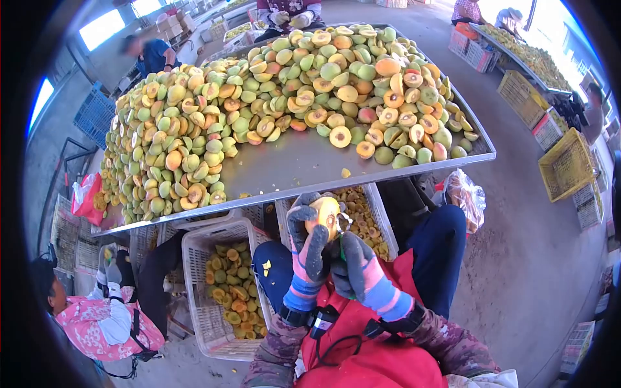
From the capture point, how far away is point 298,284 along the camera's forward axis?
0.928ft

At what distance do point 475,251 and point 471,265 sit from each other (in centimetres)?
8.0

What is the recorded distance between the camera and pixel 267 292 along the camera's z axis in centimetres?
50.2

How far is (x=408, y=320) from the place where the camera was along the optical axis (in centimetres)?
23.7

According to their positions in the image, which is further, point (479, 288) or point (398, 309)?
point (479, 288)

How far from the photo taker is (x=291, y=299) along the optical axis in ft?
0.943

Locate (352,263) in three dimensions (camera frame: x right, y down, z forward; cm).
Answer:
(3.5, 9.2, 26.0)

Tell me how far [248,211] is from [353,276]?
672 millimetres

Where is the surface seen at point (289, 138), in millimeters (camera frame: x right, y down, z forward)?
(-123, -195, 641)

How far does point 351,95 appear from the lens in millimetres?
542

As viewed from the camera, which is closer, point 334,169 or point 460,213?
point 460,213

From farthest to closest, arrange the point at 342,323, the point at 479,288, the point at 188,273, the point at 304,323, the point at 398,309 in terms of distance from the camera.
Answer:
the point at 479,288
the point at 188,273
the point at 342,323
the point at 304,323
the point at 398,309

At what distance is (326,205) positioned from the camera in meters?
0.273

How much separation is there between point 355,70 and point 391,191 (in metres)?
0.498

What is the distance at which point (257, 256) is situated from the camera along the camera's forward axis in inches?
21.52

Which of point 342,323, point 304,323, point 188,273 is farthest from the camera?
point 188,273

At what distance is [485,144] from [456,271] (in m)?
0.468

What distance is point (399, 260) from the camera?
52.8 centimetres

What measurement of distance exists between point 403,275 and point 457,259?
15.3 cm

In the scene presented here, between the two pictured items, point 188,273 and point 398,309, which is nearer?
point 398,309

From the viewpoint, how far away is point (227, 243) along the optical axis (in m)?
0.887

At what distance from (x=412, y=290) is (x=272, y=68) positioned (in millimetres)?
783

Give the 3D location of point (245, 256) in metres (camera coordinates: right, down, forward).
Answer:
(-0.375, 0.277, 0.835)
